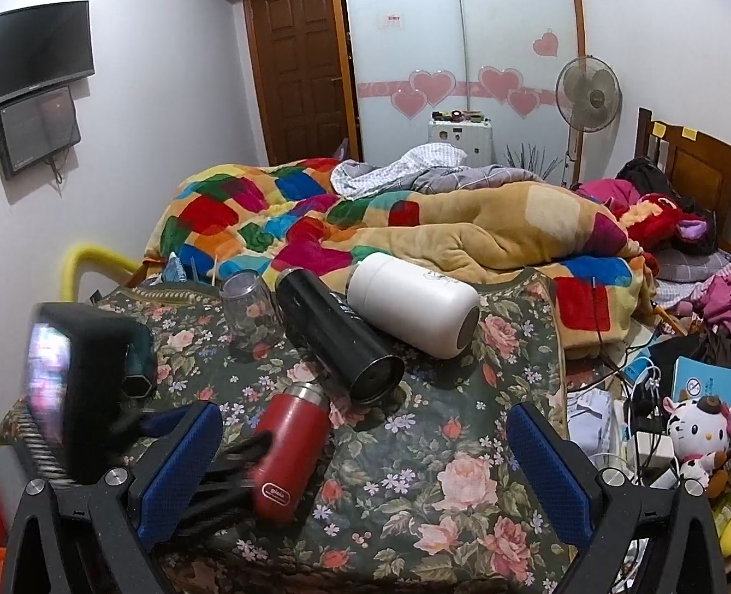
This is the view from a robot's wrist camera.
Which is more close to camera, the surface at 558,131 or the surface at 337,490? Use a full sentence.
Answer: The surface at 558,131 and the surface at 337,490 differ in depth, and the closer of them is the surface at 337,490.
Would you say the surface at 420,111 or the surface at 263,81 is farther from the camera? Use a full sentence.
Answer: Looking at the surface at 420,111 and the surface at 263,81, the one further back is the surface at 263,81.
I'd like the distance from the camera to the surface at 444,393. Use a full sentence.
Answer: The surface at 444,393 appears at a camera distance of 32 cm.
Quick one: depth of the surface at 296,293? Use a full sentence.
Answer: Along the camera's viewing axis, the surface at 296,293 is 39 cm out.
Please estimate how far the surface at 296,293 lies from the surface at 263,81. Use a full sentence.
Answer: The actual distance between the surface at 296,293 and the surface at 263,81 is close to 281 cm.
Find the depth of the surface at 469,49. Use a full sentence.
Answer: The depth of the surface at 469,49 is 157 cm.
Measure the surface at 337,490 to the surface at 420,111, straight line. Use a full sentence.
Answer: The 3D distance between the surface at 337,490 and the surface at 420,111 comes to 214 cm.
